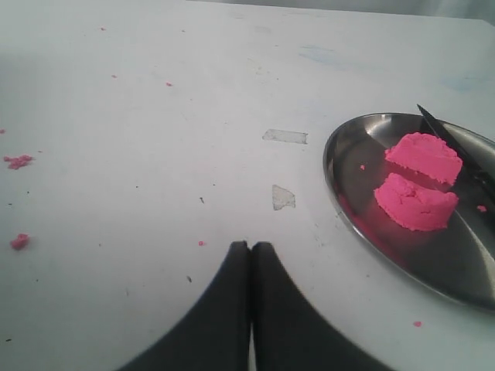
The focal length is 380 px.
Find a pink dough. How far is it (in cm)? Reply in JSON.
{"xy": [418, 208], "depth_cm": 33.4}
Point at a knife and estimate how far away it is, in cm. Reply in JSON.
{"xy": [475, 170], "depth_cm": 40.3}
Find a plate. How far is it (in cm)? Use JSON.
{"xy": [451, 259], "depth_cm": 32.4}
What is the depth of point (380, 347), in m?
0.257
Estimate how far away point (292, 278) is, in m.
0.284
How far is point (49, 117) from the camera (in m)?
0.371
